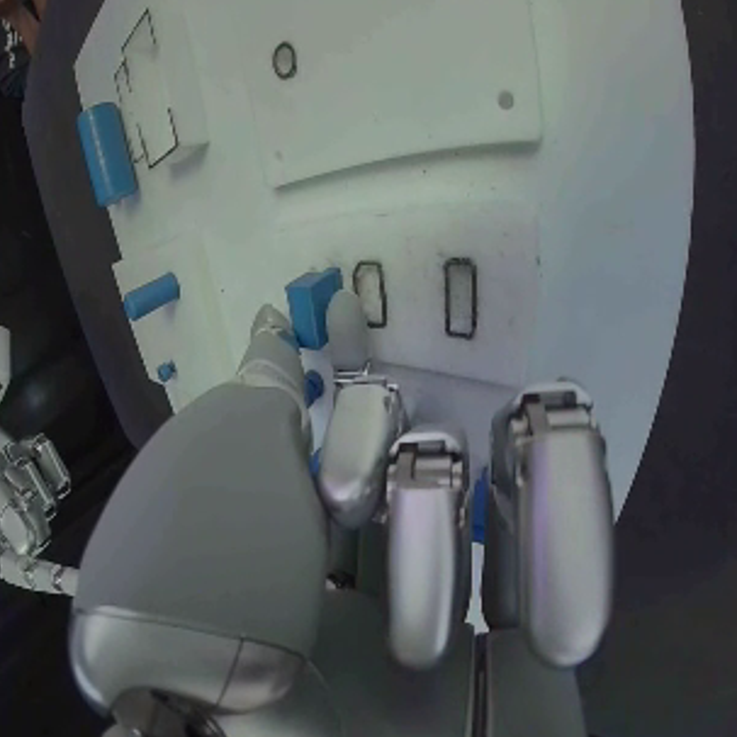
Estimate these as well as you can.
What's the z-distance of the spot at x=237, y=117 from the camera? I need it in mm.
The spot at x=237, y=117 sits about 137 mm away.

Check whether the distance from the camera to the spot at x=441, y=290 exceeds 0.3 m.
no

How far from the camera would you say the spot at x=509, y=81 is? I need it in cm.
The depth is 8.6 cm.

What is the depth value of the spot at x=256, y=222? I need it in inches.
Depth: 6.2 in.

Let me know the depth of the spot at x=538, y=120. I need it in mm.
Maybe 88 mm.

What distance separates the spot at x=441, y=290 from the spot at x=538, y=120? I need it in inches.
That's roughly 2.3 in.

